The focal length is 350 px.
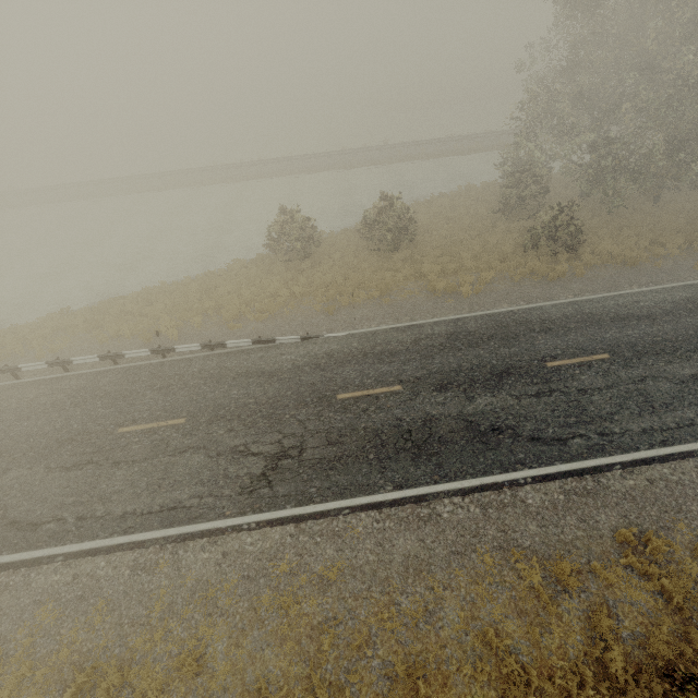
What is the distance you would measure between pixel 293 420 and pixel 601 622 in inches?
341

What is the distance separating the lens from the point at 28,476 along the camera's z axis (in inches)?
420

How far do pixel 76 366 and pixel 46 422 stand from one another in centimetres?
339

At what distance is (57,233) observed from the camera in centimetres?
3078

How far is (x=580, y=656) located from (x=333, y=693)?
15.8 ft

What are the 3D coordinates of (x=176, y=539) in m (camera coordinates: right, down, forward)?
(-4.47, 4.92, 9.02)

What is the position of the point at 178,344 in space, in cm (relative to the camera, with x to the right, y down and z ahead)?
(-760, -22, 1555)

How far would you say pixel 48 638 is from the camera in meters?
7.73

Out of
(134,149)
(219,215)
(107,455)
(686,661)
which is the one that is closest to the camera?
(686,661)

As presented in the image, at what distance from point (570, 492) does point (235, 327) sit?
13.8m

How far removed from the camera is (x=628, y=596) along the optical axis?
732cm

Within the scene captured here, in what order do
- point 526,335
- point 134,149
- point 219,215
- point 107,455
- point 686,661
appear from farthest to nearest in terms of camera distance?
point 134,149, point 219,215, point 526,335, point 107,455, point 686,661

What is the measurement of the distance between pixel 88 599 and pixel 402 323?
507 inches

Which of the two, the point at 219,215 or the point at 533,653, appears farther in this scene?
the point at 219,215

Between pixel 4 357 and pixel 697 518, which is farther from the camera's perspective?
pixel 4 357

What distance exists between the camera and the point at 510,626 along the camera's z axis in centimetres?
710

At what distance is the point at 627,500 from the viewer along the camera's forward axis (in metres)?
8.83

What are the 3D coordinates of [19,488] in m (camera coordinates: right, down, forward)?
(-9.82, 4.14, 10.39)

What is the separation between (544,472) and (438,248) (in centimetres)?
1356

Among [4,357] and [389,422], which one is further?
[4,357]
